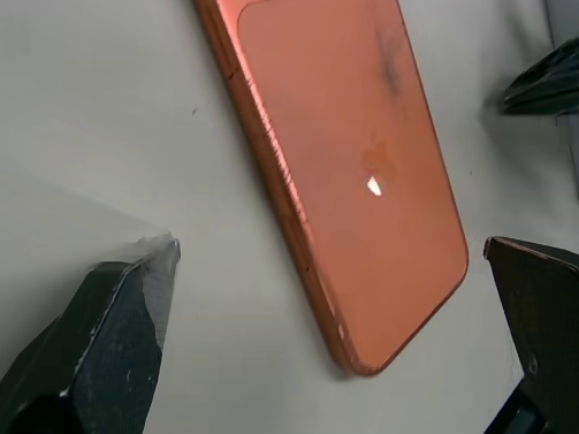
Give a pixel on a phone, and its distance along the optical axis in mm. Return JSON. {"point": [341, 139], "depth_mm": 126}
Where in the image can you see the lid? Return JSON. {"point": null}
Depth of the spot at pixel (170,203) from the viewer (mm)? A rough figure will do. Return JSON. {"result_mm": 103}
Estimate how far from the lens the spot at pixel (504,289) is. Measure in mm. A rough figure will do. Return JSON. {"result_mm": 94}
